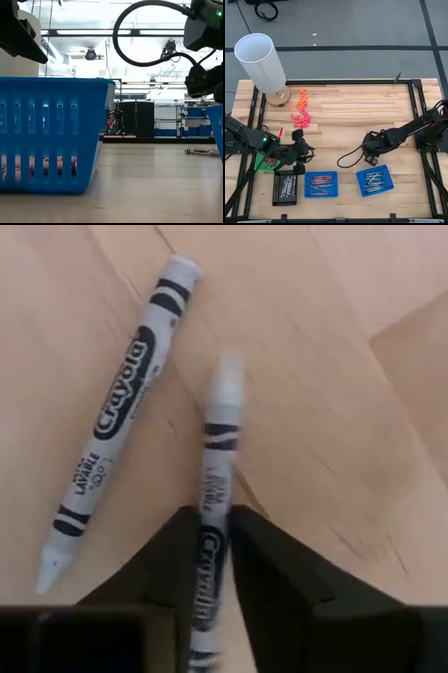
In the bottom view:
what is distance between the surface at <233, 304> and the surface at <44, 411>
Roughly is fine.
0.05 meters
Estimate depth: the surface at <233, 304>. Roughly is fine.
0.10 meters
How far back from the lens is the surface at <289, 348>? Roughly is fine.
0.10 meters
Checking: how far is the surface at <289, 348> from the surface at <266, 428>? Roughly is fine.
0.02 meters
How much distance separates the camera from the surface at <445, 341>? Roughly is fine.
0.10 meters
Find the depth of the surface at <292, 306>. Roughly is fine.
0.10 meters
